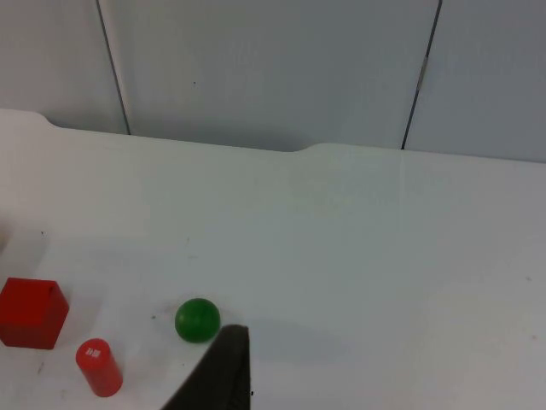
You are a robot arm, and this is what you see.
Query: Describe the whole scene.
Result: A white surface fills most of the view, with grey panels separated by dark seams standing behind it. On the left side of the surface are a red block, a red cylinder and a green ball, and part of something else shows at the left edge. A black shape, probably part of the gripper, pokes in from the bottom.
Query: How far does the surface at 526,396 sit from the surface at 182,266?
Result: 37.3 cm
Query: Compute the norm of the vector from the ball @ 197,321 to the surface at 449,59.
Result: 42.3 cm
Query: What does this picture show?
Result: It shows a few small red and green objects on a white surface, with grey panels behind it and a dark shape at the bottom edge.
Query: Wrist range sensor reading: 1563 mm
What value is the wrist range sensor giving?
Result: The wrist range sensor reads 1563 mm.
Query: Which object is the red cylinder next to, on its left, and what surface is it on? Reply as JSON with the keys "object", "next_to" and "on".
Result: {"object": "red cylinder", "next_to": "red block", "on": "white surface"}
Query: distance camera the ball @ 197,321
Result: 50.4 cm
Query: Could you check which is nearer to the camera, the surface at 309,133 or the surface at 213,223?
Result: The surface at 213,223
